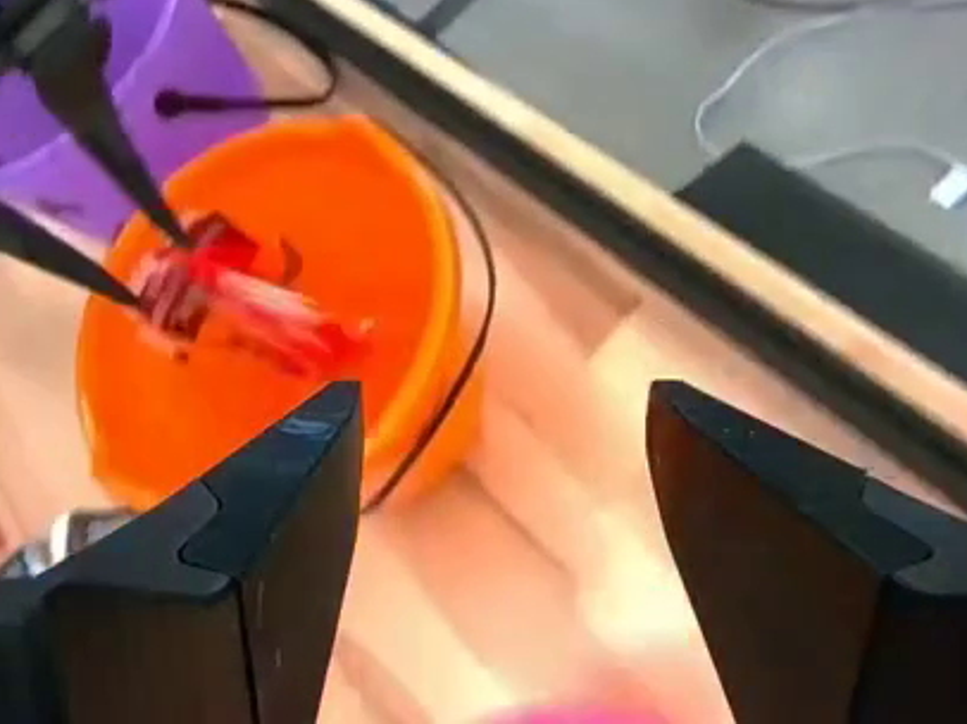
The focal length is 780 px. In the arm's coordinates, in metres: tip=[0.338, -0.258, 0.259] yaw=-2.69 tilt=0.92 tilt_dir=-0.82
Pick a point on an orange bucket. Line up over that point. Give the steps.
Orange bucket: pixel (315, 184)
Where the gripper would land: (702, 614)
Gap right in the picture: about -0.133 m
Gap up in the picture: about 0.173 m
Picture right, in the arm's axes = (cos(yaw), sin(yaw)) = (cos(-2.69), sin(-2.69)) = (-0.900, -0.436)
Picture up, in the arm's axes = (-sin(yaw), cos(yaw)) = (0.436, -0.900)
Move = gap right * picture right + gap up * picture up = -0.133 * (-0.900, -0.436) + 0.173 * (0.436, -0.900) = (0.195, -0.098) m
Target = tip + move = (0.338, -0.258) + (0.195, -0.098) = (0.533, -0.356) m
Length of the move = sqrt(0.195^2 + (-0.098)^2) = 0.218 m
Lined up already (within 0.02 m)? 0.218 >= 0.02, so no
